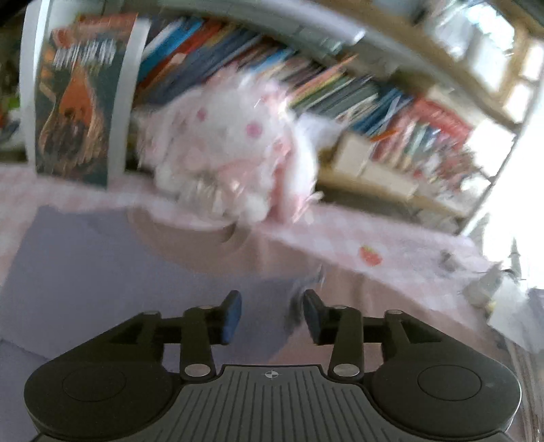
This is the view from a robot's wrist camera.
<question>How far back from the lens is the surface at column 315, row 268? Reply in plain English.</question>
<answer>Maybe 11.2 inches.</answer>
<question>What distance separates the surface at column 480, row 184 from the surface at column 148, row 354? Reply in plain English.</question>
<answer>It's about 27.5 inches.</answer>
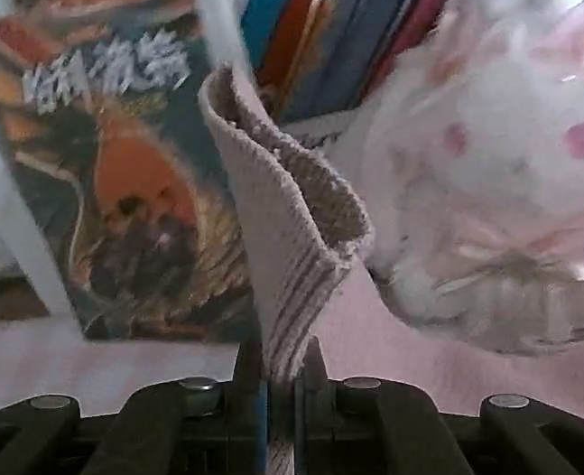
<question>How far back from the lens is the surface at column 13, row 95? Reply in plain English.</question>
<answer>Maybe 15.7 inches.</answer>
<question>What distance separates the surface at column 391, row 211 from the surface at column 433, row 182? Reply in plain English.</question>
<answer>It's about 1.5 inches.</answer>
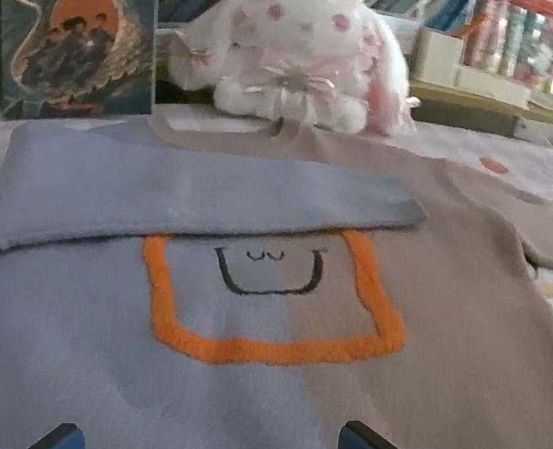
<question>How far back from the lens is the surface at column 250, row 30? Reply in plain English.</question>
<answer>Maybe 18.5 inches.</answer>
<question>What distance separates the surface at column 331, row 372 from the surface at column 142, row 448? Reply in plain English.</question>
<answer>It's about 3.8 inches.</answer>
